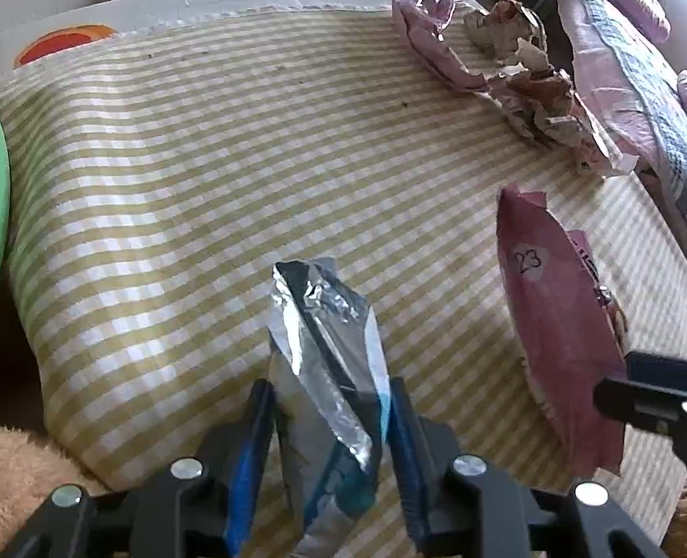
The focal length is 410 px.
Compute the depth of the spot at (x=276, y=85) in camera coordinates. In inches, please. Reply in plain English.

Measured from the camera, the spot at (x=276, y=85) is 8.5 in away.

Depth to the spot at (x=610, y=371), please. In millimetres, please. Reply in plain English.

In this image, the depth of the spot at (x=610, y=371) is roughly 148 mm.

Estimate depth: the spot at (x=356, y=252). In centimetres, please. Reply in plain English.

The estimated depth of the spot at (x=356, y=252) from the camera is 18.6 cm.

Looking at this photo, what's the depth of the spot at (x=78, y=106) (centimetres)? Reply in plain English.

The z-distance from the camera to the spot at (x=78, y=106) is 14.9 cm.

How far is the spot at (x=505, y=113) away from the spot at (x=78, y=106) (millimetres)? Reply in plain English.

A straight line from the spot at (x=505, y=113) to the spot at (x=78, y=106) would be 293 mm long.

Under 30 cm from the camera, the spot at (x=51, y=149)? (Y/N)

Y

